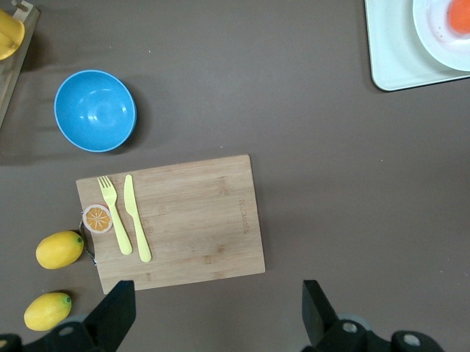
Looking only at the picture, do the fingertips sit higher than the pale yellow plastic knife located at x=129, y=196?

No.

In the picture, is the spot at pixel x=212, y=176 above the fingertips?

Yes.

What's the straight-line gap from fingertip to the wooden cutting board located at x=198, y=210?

About 38.4 cm.

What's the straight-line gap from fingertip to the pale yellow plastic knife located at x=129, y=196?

About 41.8 cm.

